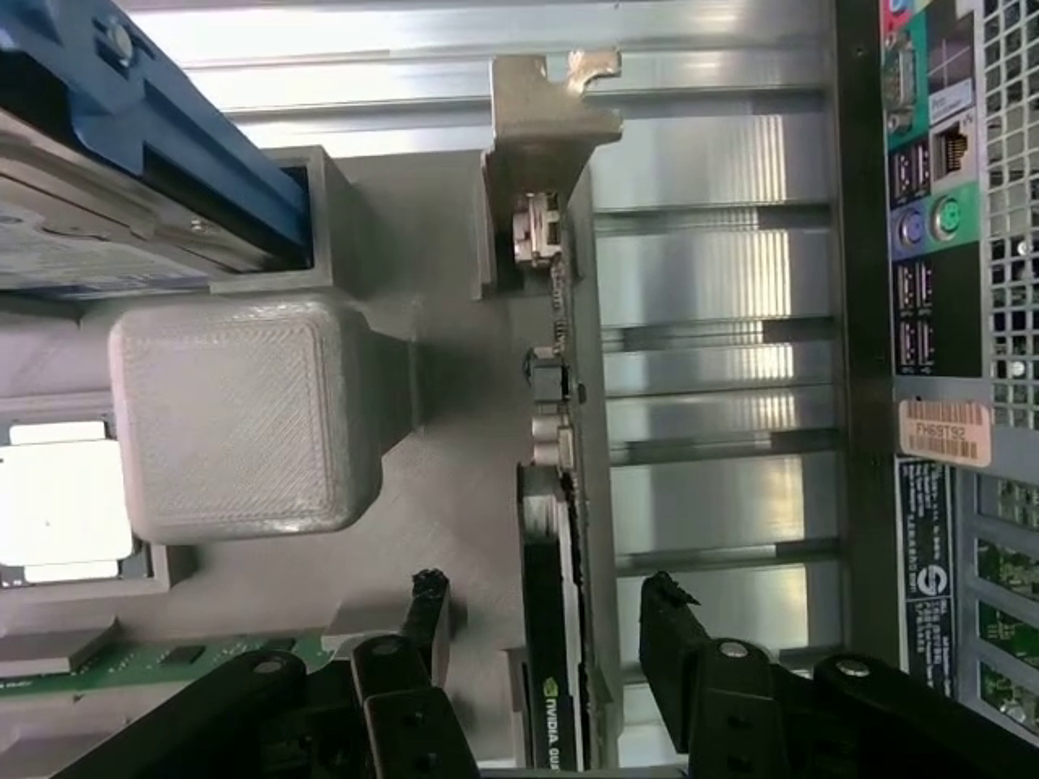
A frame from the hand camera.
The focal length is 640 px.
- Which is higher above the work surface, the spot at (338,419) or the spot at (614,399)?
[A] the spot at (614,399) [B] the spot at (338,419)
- [B] the spot at (338,419)
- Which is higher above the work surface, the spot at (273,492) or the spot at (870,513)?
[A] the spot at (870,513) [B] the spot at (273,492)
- [B] the spot at (273,492)
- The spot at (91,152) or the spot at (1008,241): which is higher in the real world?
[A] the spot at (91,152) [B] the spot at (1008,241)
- [A] the spot at (91,152)
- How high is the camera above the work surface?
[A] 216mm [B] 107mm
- [A] 216mm
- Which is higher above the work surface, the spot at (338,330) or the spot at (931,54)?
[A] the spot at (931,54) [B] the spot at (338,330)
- [B] the spot at (338,330)
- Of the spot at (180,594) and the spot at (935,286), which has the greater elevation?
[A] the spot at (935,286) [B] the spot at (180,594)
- [A] the spot at (935,286)
